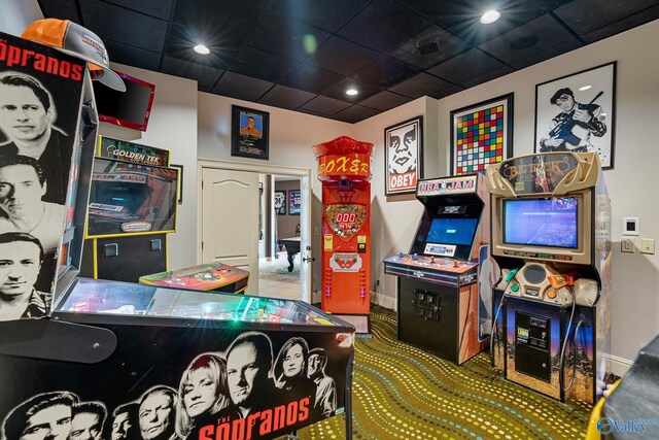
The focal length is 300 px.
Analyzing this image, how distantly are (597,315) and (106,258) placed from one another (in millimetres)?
3566

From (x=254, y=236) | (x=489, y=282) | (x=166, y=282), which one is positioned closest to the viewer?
(x=166, y=282)

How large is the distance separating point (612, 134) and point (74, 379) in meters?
3.75

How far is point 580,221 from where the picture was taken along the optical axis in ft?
7.05

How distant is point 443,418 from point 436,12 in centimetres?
291

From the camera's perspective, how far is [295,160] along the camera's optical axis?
14.6ft

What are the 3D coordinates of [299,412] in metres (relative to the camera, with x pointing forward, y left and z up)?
(1.22, 0.12, -0.78)

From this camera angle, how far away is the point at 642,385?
0.56 m

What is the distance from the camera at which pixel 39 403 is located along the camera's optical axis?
0.75 meters

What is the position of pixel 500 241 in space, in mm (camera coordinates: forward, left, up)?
(2568, -1460, -184)

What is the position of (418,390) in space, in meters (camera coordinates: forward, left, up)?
(2.42, -0.71, -1.36)

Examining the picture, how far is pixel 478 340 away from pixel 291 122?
11.9ft

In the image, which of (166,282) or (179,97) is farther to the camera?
(179,97)

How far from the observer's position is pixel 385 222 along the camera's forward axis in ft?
14.9

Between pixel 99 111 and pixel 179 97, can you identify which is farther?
pixel 179 97

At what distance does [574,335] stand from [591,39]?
2.50m

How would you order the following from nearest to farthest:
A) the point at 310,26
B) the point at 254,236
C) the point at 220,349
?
the point at 220,349
the point at 310,26
the point at 254,236

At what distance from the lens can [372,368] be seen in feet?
9.07

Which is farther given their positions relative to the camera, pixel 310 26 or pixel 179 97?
pixel 179 97

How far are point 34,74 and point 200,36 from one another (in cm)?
228

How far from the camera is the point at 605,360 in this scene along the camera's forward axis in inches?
93.7

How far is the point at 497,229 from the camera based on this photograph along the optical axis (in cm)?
257

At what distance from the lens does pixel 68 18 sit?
234 cm
